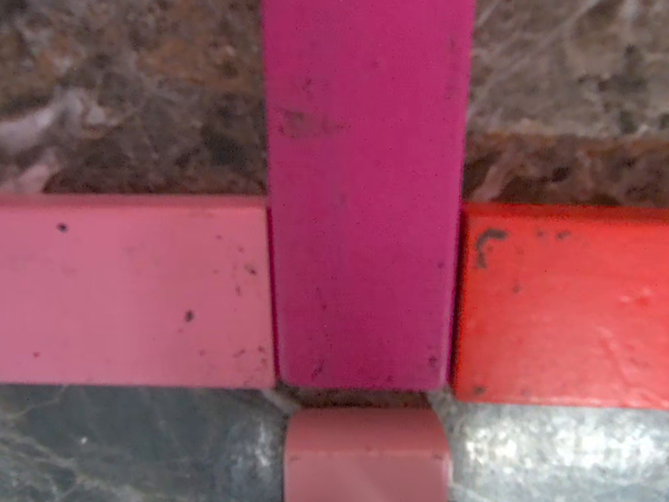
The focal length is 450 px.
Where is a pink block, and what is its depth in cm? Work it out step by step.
Pixel: (369, 19)
Opposite edges: (268, 171), (462, 171)
Size in the image = 462 - 268 = 194 px
True size ≈ 2.8 cm
Distance from the camera = focal length × true size / size in the image = 450 × 2.8 / 194 = 6.5 cm
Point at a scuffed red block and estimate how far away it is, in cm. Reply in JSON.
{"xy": [624, 307], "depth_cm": 7.1}
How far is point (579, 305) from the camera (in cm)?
7.1
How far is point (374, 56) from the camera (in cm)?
6.2
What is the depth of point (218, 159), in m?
0.081
